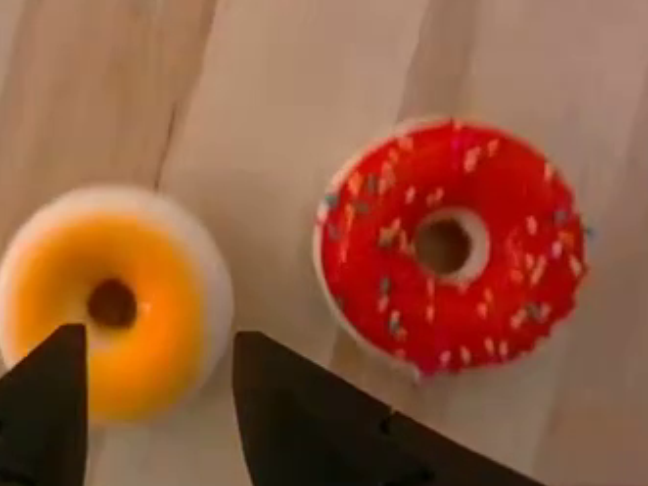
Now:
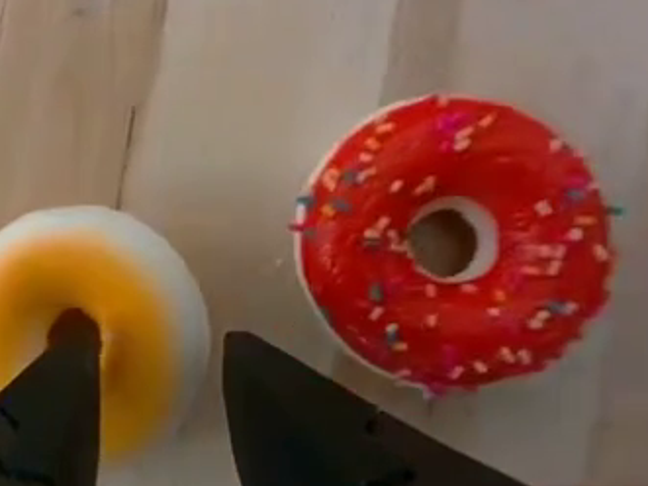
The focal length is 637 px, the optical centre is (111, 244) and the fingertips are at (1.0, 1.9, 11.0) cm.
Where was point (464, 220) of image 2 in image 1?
[463, 228]
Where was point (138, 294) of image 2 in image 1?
[169, 270]
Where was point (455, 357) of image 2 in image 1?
[445, 345]
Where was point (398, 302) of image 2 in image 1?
[402, 296]
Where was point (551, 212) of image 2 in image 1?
[537, 227]
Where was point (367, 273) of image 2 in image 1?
[377, 269]
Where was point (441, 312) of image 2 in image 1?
[438, 307]
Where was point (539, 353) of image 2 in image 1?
[515, 346]
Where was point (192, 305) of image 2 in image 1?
[218, 282]
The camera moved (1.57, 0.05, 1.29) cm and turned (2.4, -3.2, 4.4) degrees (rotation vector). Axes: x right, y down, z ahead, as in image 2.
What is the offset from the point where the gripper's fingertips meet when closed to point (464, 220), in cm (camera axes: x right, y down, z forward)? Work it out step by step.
Same point in image 1: (463, 228)
Lens distortion: small
Corrected for the turn = (463, 228) rotated by (-2.4, 3.2, -4.4) degrees = (509, 225)
Disparity in x = 509 - 464 = 45 px
Pixels from centre = 509 - 111 = 398 px
Depth = (focal length × move right - pixels from centre × move ahead) / disparity = (637 × 1.57 - 398 × 1.29) / 45 = (1000.09 - 513.42) / 45 = 486.67 / 45 = 10.8 cm
Right of the camera = (x - centre x) × depth / focal length = (464 - 111) × 10.8 / 637 = 6.0 cm
Down from the camera = (y - centre y) × depth / focal length = (220 - 244) × 10.8 / 637 = -0.4 cm
Offset = (right, down, depth) - fingertips = (6.0, -0.4, 10.8) - (1.0, 1.9, 11.0) = (5.0, -2.3, -0.2) cm
Would the fingertips close on that exact spot? no
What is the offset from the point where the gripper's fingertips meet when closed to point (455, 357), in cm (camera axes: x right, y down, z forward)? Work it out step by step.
Same point in image 1: (445, 345)
Lens distortion: small
Corrected for the turn = (445, 345) rotated by (-2.4, 3.2, -4.4) degrees = (502, 348)
Disparity in x = 502 - 455 = 47 px
Pixels from centre = 502 - 111 = 391 px
Depth = (focal length × move right - pixels from centre × move ahead) / disparity = (637 × 1.57 - 391 × 1.29) / 47 = (1000.09 - 504.39) / 47 = 495.7 / 47 = 10.5 cm
Right of the camera = (x - centre x) × depth / focal length = (455 - 111) × 10.5 / 637 = 5.7 cm
Down from the camera = (y - centre y) × depth / focal length = (357 - 244) × 10.5 / 637 = 1.9 cm
Offset = (right, down, depth) - fingertips = (5.7, 1.9, 10.5) - (1.0, 1.9, 11.0) = (4.7, 0.0, -0.5) cm
Would the fingertips close on that exact spot? maybe
